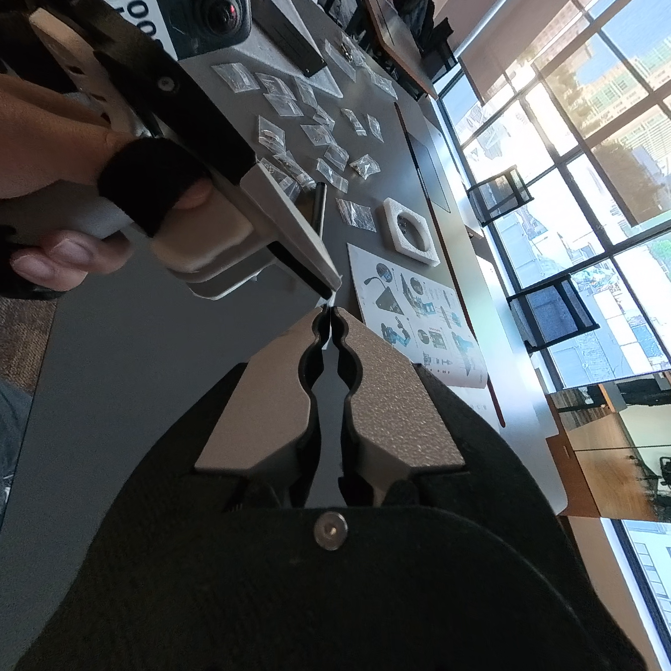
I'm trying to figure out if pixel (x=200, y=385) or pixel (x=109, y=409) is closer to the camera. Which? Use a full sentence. Of pixel (x=200, y=385) and pixel (x=109, y=409), the one in front from the camera's view is pixel (x=109, y=409).
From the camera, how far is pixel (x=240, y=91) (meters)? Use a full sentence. From the viewpoint of this photo, pixel (x=240, y=91) is 0.397 m away.
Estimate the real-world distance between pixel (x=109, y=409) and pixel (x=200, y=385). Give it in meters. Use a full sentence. The segment joining pixel (x=109, y=409) and pixel (x=200, y=385) has a length of 0.058 m.
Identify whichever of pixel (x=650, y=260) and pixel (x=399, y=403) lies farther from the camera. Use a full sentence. Of pixel (x=650, y=260) and pixel (x=399, y=403), the more distant from the viewpoint is pixel (x=650, y=260).
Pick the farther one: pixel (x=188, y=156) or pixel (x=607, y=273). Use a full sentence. Measured from the camera, the farther of pixel (x=188, y=156) and pixel (x=607, y=273) is pixel (x=607, y=273).
